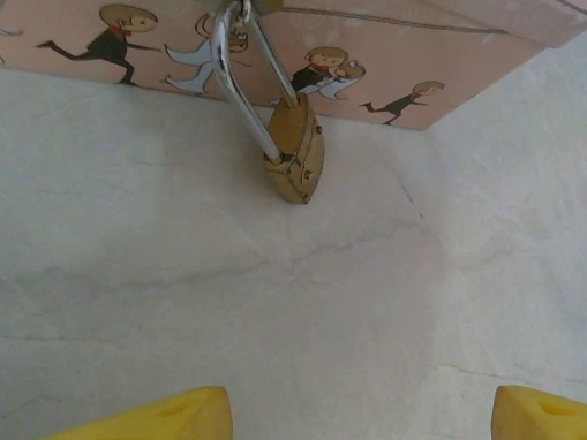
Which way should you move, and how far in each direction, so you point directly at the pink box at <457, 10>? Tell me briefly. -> Just 2.8 centimeters to the right and 7.5 centimeters up.
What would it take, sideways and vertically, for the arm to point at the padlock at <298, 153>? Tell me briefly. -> Adjust 2.0 centimeters to the left and 3.4 centimeters up.
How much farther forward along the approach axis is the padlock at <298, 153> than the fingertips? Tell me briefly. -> I'd say 7.3 centimeters.
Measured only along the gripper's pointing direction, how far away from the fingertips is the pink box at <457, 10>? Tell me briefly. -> 7.7 centimeters in the pointing direction.
